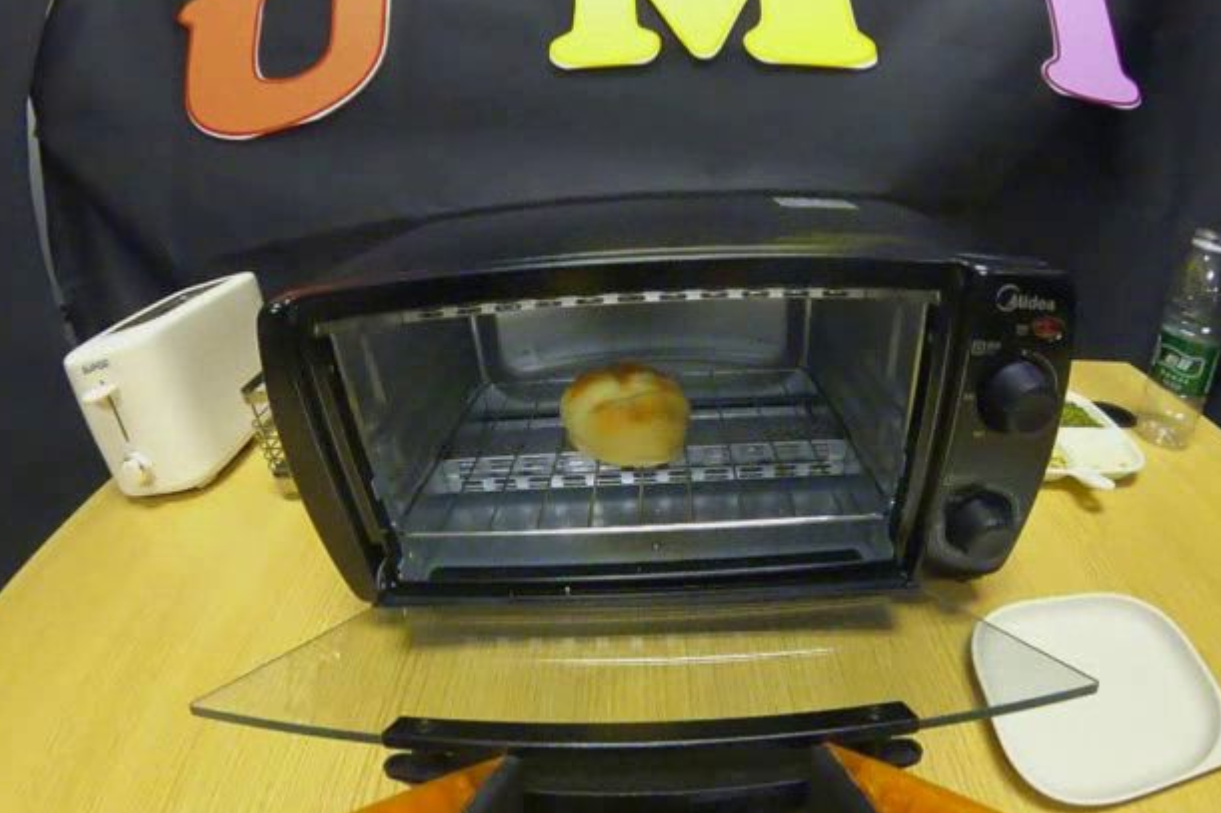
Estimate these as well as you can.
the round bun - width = 6.5 centimeters
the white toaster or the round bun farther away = The white toaster
